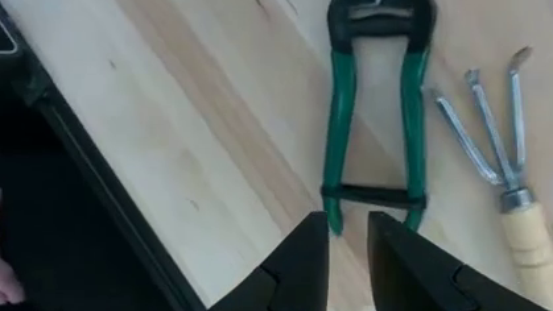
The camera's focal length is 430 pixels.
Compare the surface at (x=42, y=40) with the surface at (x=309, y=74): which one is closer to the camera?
the surface at (x=309, y=74)

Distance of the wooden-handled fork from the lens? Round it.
around 17 centimeters

